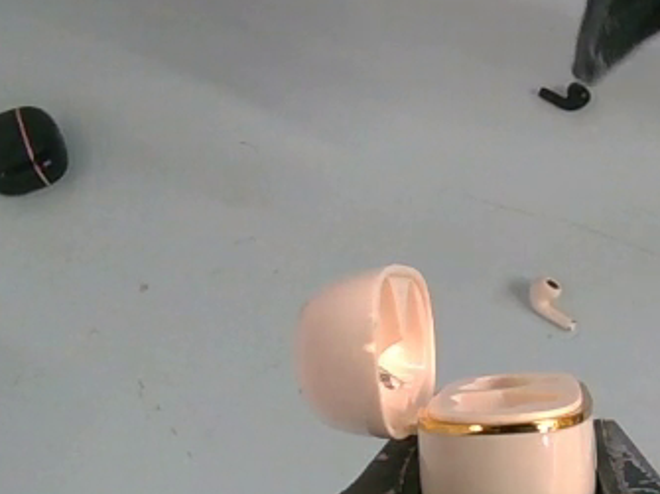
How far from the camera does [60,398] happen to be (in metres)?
0.446

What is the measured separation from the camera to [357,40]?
1.835 feet

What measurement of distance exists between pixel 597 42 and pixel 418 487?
244mm

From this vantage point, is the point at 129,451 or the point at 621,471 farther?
the point at 129,451

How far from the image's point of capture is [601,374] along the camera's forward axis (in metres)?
0.401

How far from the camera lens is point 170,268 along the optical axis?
480mm

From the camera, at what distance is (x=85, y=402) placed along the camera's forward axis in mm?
443

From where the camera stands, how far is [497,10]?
0.558m

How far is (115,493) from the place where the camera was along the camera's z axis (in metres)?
0.413

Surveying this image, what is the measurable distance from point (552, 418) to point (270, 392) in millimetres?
339

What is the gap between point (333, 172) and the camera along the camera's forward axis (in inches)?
19.71

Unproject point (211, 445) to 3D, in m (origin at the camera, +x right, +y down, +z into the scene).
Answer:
(-0.054, 0.095, 0.418)

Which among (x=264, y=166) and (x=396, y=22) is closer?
(x=264, y=166)

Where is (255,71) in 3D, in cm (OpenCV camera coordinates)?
(-4.2, -10.6, 55.6)

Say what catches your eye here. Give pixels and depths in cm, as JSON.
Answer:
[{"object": "beige charging case", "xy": [505, 489], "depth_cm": 9.6}]

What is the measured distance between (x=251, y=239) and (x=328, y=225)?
0.136 feet

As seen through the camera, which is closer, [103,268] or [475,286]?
[475,286]

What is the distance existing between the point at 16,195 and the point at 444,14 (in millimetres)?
275
